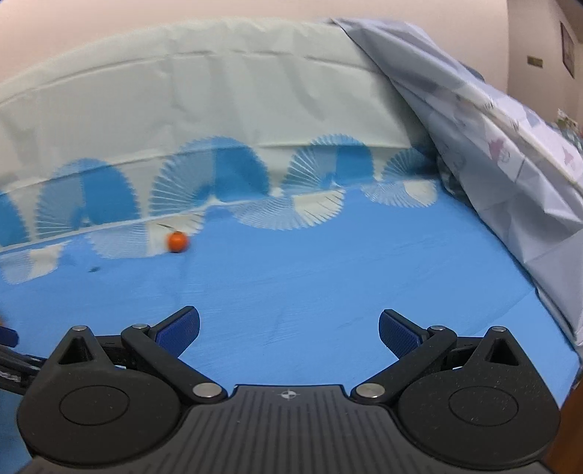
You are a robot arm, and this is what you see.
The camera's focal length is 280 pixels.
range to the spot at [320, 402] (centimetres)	5.3
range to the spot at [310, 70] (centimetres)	56.2
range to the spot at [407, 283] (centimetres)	39.0
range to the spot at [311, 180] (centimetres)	64.9
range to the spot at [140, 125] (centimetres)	47.3
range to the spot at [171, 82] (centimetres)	46.8
